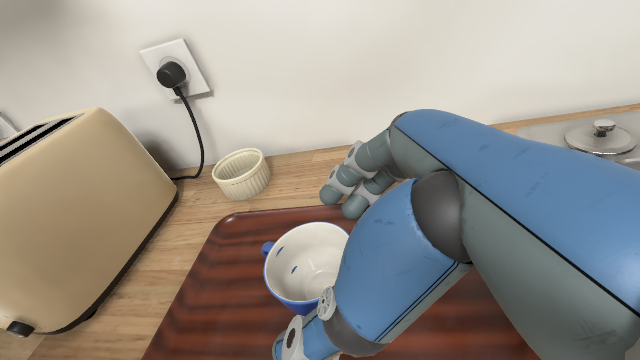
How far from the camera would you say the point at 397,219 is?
11.5 cm

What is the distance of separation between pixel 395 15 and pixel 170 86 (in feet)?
1.13

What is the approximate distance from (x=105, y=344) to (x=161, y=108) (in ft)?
1.23

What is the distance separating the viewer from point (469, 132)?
0.391 feet

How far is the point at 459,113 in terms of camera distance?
1.445 ft

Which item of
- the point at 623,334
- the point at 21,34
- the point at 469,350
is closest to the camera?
the point at 623,334

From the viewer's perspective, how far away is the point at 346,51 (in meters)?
0.41

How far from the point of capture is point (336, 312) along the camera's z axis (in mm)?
138

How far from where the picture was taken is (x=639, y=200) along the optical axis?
64 millimetres

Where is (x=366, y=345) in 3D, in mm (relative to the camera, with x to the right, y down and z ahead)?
(22, 78, 134)

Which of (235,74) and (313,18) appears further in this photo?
(235,74)

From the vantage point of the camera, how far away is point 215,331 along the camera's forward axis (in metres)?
0.30

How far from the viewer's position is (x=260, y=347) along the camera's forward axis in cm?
27.2

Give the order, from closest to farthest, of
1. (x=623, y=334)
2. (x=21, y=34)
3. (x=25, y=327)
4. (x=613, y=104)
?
(x=623, y=334), (x=25, y=327), (x=613, y=104), (x=21, y=34)

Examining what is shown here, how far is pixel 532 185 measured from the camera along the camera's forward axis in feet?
0.26

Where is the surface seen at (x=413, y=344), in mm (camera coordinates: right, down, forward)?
(80, 140, 240)

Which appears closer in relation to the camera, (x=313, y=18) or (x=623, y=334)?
(x=623, y=334)

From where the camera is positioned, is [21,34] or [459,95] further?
[21,34]

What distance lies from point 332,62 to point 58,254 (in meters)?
0.42

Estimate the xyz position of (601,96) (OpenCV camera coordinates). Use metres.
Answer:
(0.394, -0.117, 0.395)

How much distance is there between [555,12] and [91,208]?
0.63 meters

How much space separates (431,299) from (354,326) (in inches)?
1.48

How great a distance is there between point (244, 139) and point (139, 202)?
0.663 ft
